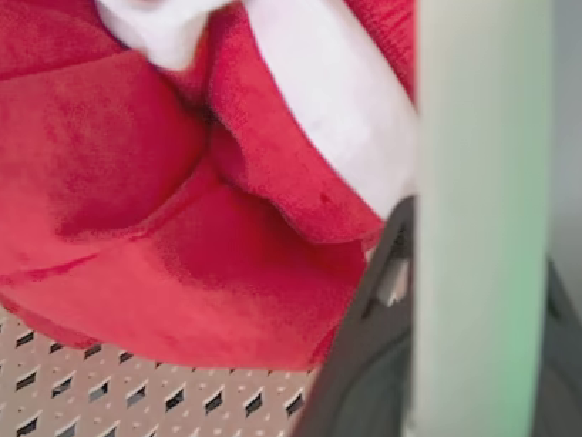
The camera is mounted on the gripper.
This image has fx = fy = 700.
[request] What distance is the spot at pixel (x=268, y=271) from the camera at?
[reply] 16.9 cm
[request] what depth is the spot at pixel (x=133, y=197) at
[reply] 16.1 cm
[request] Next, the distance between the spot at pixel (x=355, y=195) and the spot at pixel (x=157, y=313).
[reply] 5.1 cm
